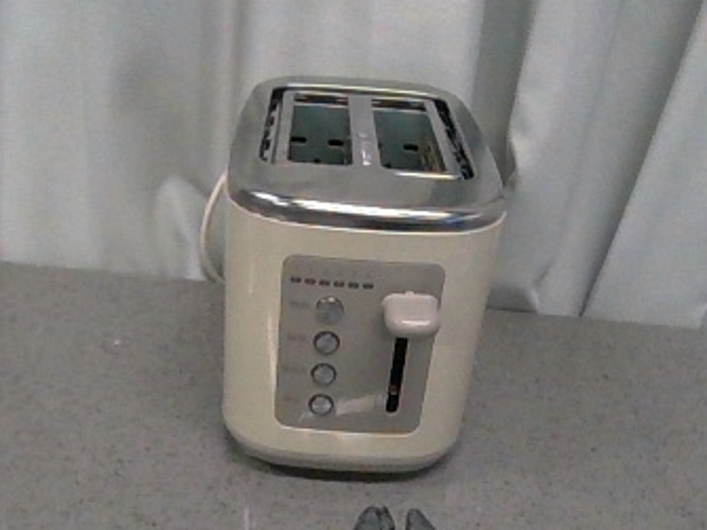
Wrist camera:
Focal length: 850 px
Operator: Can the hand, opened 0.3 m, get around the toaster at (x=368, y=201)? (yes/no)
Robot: yes
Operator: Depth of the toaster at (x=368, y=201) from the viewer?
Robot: approx. 421 mm
